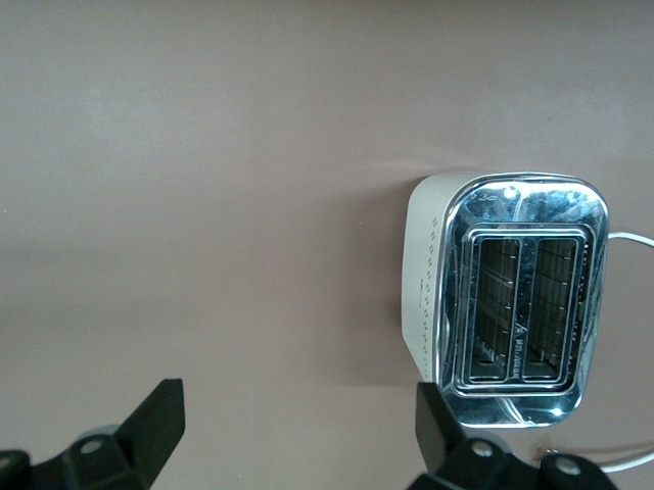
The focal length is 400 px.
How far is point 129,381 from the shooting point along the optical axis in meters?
0.556

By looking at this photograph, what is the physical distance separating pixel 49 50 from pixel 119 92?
0.304 feet

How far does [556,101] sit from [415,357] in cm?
37.1

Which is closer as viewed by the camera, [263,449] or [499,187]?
[499,187]

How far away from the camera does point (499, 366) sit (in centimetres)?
38.3

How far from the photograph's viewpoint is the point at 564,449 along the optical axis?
597 millimetres

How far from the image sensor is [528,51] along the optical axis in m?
0.490

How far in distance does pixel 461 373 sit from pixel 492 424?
6.3 centimetres

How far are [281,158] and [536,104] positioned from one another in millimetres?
334

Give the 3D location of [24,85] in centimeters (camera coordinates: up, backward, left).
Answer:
(19.9, -48.2, 37.6)

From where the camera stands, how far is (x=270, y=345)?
552 millimetres

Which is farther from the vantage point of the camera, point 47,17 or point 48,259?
point 48,259

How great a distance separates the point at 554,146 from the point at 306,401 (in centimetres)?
48.7

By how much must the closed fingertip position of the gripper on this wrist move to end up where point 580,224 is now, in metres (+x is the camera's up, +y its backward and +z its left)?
(0.080, -0.182, -0.232)

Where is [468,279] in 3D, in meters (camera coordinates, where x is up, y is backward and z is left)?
(-0.029, -0.352, -0.124)

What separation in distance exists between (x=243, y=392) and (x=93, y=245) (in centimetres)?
28.7

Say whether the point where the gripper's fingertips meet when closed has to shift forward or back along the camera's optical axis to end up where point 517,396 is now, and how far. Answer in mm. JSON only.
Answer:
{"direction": "forward", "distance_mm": 212}

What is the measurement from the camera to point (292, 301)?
1.774 ft

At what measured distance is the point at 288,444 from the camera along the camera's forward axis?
1.911ft

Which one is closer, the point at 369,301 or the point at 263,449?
the point at 369,301

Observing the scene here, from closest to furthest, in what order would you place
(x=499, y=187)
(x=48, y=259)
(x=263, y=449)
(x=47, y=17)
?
(x=499, y=187), (x=47, y=17), (x=48, y=259), (x=263, y=449)

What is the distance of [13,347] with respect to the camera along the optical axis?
21.31 inches

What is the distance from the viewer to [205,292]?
0.535m

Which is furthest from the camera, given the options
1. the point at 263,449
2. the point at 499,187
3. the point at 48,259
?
the point at 263,449

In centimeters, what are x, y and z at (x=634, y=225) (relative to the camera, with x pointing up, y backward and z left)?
(3.0, -53.4, -41.6)

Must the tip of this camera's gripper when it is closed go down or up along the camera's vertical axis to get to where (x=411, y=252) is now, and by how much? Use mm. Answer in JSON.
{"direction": "up", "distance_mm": 53}

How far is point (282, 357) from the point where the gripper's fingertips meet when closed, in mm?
407
